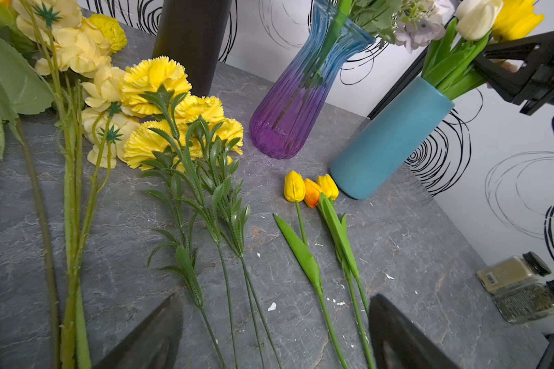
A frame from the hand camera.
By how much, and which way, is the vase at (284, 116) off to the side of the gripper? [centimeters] right by 1.3 cm
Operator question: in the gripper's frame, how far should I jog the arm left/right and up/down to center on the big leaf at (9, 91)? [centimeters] left by 23.8 cm, up by 5.6 cm
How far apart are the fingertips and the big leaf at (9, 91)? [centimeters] 28.7 cm
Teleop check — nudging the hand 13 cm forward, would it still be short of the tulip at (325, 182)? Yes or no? yes
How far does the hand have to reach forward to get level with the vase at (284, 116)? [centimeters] 30.3 cm
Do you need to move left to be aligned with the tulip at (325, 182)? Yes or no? no
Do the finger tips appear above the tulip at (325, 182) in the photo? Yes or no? no
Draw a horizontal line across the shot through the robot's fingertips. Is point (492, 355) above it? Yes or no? no
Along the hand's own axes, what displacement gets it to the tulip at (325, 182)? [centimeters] right by 8.4 cm, down by 10.6 cm, forward by 28.0 cm
